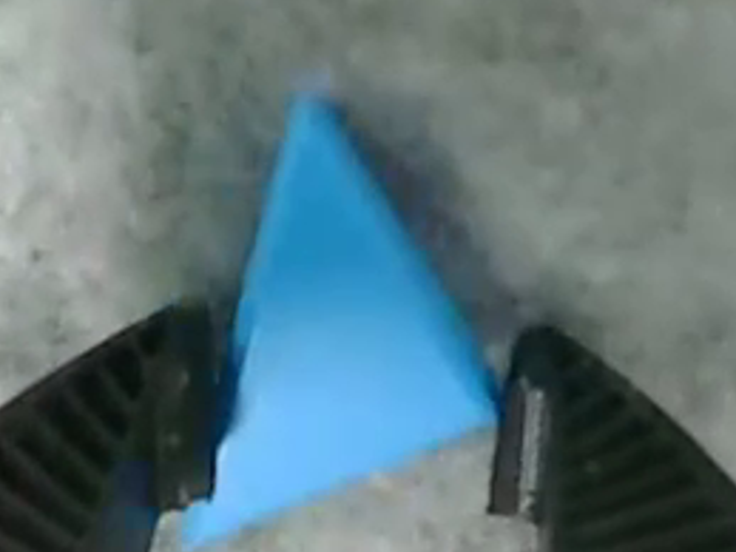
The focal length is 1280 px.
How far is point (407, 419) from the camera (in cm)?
11.2
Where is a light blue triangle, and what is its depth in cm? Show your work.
Position in the image: (362, 371)
Endpoints: (236, 318), (490, 383)
Span in pixels = sqrt((490 - 236)**2 + (383 - 318)**2) = 262 px
Real span ~ 2.3 cm
Distance = focal length * real span / span in pixels = 1280 * 2.3 / 262 = 11.2 cm
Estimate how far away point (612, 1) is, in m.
0.105
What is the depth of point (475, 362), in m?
0.114
